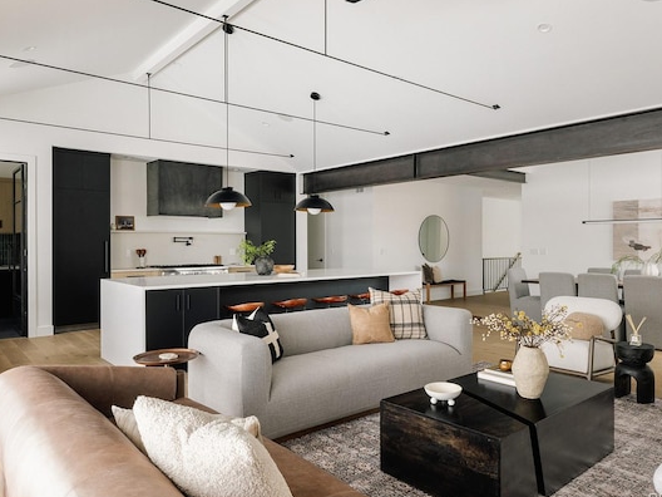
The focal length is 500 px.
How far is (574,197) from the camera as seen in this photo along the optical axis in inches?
343

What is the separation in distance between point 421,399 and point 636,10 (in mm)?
3413

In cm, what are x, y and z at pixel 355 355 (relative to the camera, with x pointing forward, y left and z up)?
(357, -18, -77)

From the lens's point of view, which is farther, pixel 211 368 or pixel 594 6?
pixel 594 6

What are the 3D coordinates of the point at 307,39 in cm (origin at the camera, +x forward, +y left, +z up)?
(526, 25, 223)

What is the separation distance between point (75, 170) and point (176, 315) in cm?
349

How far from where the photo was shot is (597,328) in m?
4.19

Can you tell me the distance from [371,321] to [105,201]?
4.98 metres

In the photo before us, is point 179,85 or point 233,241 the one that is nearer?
point 179,85

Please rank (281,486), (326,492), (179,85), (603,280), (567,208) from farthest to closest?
(567,208), (179,85), (603,280), (326,492), (281,486)

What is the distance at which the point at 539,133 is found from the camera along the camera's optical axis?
6.01 meters

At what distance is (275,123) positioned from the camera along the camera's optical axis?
784cm

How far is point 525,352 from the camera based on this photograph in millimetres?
2746

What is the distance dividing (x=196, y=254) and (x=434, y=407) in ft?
22.3

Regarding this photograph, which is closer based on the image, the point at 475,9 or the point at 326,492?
the point at 326,492

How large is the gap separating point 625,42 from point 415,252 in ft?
21.5

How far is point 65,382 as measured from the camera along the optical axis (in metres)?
2.08

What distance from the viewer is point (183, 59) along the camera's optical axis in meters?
6.41

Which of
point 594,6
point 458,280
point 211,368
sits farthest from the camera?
point 458,280

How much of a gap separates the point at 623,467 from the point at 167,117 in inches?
292

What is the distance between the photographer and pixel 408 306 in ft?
13.9

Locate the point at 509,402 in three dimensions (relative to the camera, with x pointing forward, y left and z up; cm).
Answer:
(271, -97, -83)

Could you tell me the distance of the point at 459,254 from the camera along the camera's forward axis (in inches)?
449
